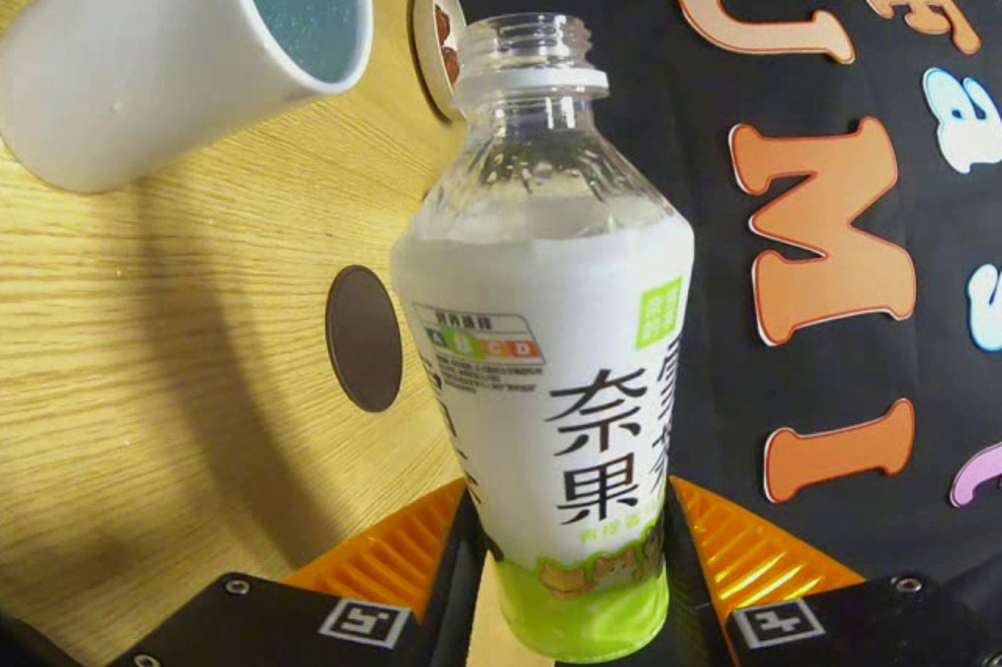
i wonder if the bottle is wider than 0.022 m
Answer in JSON. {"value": true}
In three-dimensional space, how far apart are the dark round coaster near (366, 350) and the bottle near (546, 246), in metres? Answer in JSON. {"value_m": 0.235}
Of the dark round coaster and the bottle, which has the smaller depth? Answer in JSON. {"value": "bottle"}
